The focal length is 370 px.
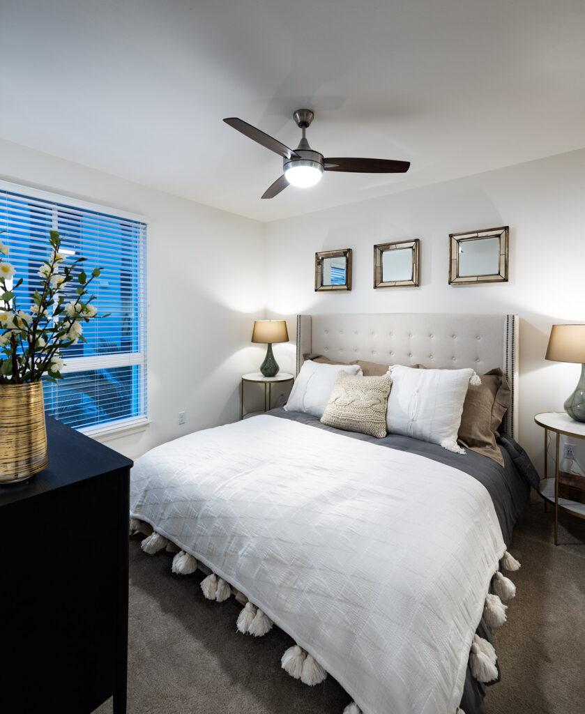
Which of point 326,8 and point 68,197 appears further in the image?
point 68,197

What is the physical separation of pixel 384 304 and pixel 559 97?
72.4 inches

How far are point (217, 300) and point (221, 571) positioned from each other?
2.71 m

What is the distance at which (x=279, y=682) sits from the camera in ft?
4.57

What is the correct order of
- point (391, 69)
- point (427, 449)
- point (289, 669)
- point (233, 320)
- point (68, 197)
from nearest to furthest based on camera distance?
point (289, 669) → point (391, 69) → point (427, 449) → point (68, 197) → point (233, 320)

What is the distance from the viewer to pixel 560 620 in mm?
1682

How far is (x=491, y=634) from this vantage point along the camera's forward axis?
58.1 inches

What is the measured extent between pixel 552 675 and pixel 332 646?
37.1 inches

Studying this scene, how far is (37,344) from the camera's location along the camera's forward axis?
0.86 metres

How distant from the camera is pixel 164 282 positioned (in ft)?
10.9

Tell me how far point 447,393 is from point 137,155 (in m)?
2.69

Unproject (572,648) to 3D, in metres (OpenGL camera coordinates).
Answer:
(1.18, -1.23, -1.54)

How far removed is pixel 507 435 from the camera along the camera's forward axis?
104 inches

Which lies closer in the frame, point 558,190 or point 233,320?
point 558,190

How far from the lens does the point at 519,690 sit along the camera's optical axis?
1.37m

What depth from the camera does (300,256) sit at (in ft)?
13.1

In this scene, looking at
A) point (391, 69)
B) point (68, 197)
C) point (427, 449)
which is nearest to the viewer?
point (391, 69)

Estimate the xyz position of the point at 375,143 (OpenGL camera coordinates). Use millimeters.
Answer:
(534, 1376, -2361)

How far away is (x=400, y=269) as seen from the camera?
3.31 meters

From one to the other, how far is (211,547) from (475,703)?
1.11 meters

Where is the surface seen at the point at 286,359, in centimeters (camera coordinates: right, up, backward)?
(-6, -3, -421)

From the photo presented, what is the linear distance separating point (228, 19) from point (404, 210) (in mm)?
2236

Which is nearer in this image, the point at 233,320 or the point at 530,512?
the point at 530,512
